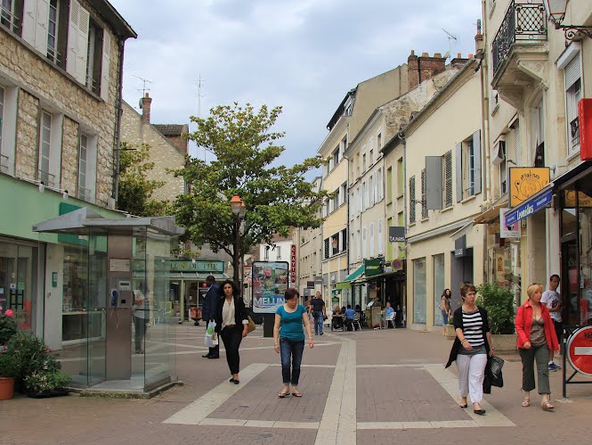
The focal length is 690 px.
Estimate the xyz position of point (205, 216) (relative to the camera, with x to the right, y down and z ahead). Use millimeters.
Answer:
(-3379, -221, 25961)

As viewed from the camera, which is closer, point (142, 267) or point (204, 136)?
point (142, 267)

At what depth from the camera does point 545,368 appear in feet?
27.8

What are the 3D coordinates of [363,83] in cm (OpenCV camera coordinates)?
(412, -839, 4211)

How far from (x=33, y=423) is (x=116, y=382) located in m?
2.41

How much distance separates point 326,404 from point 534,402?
9.08ft

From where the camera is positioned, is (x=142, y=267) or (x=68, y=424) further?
(x=142, y=267)

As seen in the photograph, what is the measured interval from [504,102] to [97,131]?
36.6ft

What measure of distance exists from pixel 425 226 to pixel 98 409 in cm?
2011

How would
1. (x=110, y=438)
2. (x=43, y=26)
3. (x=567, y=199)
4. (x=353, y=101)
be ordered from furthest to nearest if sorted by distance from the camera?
(x=353, y=101)
(x=43, y=26)
(x=567, y=199)
(x=110, y=438)

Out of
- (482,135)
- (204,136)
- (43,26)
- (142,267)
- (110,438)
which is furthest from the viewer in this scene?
(204,136)

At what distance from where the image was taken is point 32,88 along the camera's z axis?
52.1 feet

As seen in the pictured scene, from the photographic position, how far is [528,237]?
15765mm

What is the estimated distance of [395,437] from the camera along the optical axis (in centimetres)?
703

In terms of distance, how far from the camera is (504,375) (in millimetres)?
11735

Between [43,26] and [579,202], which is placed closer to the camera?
[579,202]

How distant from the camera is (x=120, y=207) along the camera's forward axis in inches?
1086

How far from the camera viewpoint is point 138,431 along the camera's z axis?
7.33 metres

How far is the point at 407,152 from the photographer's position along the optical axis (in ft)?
98.1

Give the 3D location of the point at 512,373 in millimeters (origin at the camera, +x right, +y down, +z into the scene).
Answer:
(3868, 2689, 12099)

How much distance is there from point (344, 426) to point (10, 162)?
10606mm

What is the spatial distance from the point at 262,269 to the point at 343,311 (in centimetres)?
678

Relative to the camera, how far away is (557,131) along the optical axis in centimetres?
1362
